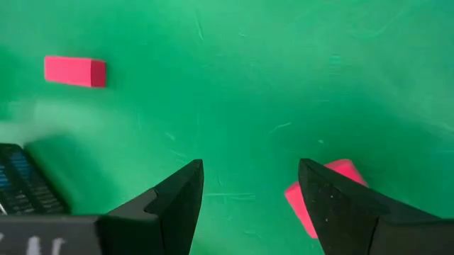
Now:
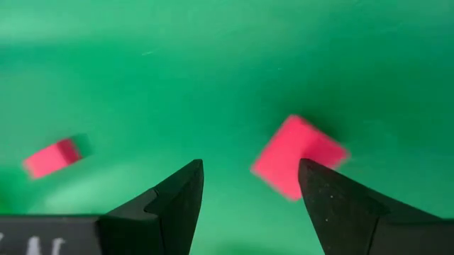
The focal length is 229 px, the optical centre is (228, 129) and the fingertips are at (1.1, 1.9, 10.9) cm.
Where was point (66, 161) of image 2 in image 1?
[87, 82]
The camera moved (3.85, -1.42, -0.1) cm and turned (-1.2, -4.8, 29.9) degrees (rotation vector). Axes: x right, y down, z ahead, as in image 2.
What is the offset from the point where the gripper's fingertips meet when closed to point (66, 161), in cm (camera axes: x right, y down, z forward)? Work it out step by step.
Match in image 1: (87, 82)
Lens distortion: small
With the camera's turn undone = (87, 82) rotated by (1.2, 4.8, -29.9) degrees = (106, 148)
Shift in x = 106 - 66 = 40 px
Pixels from centre = 106 - 228 = -122 px
Depth = (focal length × move right - pixels from centre × move ahead) / shift = (229 × 3.85 - (-122) × (-0.1)) / 40 = (881.65 - 12.2) / 40 = 869.45 / 40 = 21.7 cm
Right of the camera ≈ -15.5 cm
Down from the camera ≈ 3.1 cm
From the fingertips = (right, down, depth) - fingertips = (-15.5, 3.1, 21.7) - (1.1, 1.9, 10.9) = (-16.6, 1.2, 10.8) cm
Between the fingers? no
